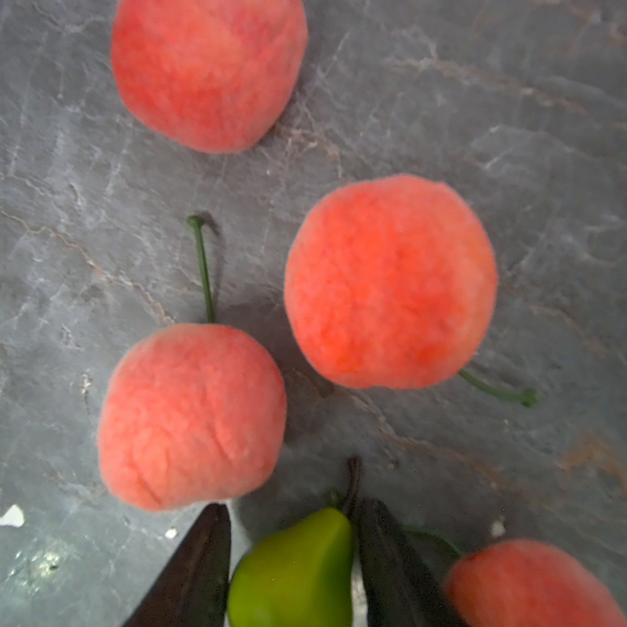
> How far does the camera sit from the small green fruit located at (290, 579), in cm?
7.7cm
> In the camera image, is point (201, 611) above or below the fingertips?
below
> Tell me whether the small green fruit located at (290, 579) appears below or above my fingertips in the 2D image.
below
